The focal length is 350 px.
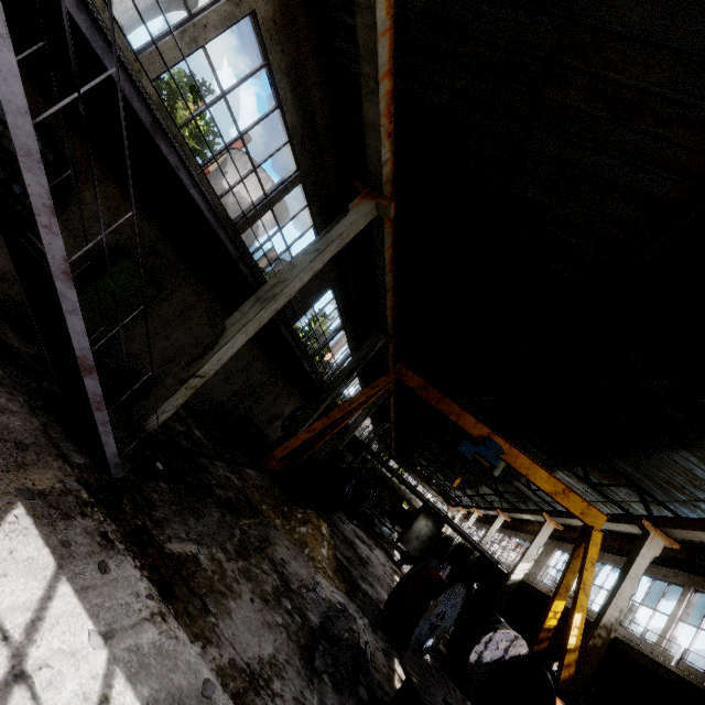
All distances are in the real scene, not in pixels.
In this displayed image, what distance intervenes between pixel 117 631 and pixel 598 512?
14757 mm

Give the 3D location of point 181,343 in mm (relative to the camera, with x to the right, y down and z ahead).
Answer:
(-5285, -289, 10875)

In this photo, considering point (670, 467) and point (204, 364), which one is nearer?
point (204, 364)

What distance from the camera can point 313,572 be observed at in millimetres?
8281

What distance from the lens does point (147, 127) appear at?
184 inches

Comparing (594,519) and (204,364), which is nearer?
(204,364)

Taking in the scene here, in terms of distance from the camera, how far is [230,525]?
688 cm

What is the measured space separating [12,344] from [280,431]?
53.7ft

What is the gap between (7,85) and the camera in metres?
2.15

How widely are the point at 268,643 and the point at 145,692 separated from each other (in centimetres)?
217

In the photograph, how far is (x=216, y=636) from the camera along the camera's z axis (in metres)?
4.04

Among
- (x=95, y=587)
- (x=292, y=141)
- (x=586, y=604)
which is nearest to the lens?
(x=95, y=587)

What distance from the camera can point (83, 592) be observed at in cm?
319

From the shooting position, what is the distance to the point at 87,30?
12.3 ft

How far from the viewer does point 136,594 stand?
3641mm

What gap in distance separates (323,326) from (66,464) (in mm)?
29701

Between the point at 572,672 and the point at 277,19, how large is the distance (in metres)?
18.2

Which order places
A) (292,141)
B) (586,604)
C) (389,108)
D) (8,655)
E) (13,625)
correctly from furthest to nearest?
(586,604), (292,141), (389,108), (13,625), (8,655)

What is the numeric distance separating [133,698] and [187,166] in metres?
6.11

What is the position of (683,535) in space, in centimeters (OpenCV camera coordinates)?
(1064, 589, 1133)

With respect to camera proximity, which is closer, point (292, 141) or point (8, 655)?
point (8, 655)

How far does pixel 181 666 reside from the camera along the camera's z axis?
333cm

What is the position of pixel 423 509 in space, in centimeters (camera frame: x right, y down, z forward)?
(251, 555, 1245)
